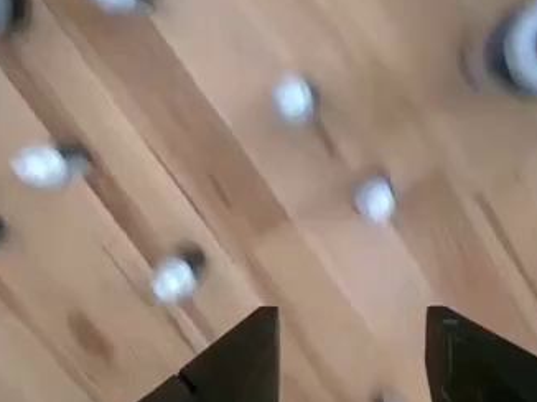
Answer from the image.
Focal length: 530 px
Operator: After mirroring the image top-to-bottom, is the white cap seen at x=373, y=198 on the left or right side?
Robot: Right.
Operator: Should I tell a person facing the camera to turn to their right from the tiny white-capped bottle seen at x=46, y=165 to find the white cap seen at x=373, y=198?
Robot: No.
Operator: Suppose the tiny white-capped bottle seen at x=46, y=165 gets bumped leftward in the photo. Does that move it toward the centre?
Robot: No.
